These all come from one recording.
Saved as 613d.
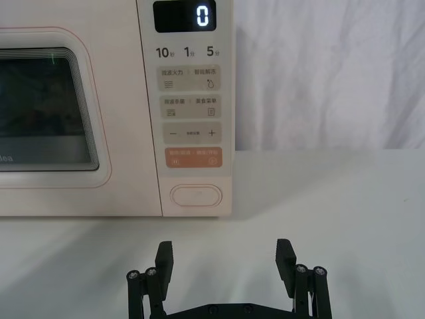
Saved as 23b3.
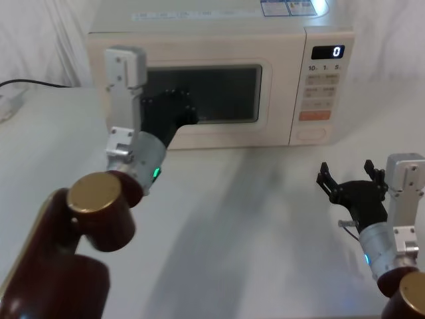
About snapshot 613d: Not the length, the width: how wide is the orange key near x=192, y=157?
22 mm
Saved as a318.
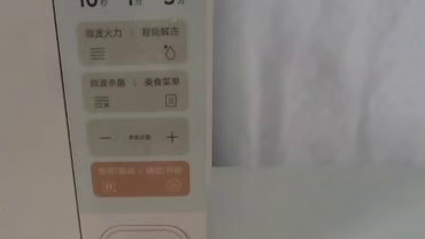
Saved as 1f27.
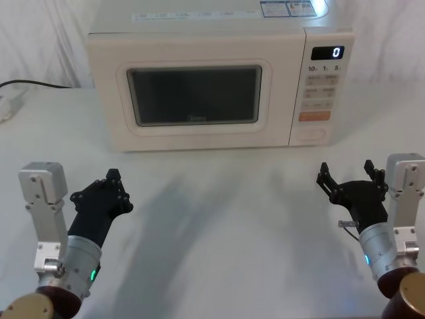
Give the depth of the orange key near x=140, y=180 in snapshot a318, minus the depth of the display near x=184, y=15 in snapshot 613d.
55 mm
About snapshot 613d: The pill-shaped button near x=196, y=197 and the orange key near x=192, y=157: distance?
49 mm
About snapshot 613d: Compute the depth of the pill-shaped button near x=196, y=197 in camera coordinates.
294 mm
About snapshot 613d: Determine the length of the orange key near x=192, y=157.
59 mm
